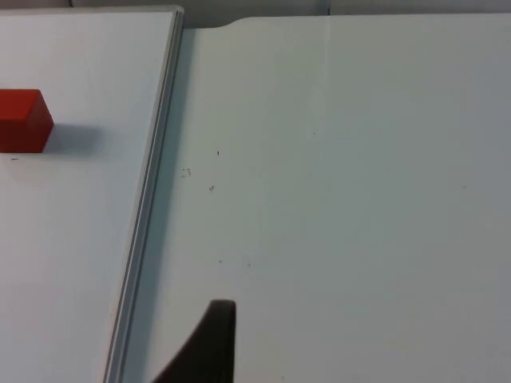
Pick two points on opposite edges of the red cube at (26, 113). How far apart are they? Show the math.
Physical size ≈ 6.7 cm
Edges: (26, 89), (26, 152)
Size in pixels = 152 − 89 = 63 px
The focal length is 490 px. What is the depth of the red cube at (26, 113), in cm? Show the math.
Depth = focal length × physical size / size in pixels = 490 × 6.7 / 63 = 52.1 cm
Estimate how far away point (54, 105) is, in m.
0.595
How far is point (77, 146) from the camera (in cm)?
54.9
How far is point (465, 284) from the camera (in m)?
0.432
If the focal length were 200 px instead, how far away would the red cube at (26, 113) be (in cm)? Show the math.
Depth = focal length × physical size / size in pixels = 200 × 6.7 / 63 = 21.3 cm
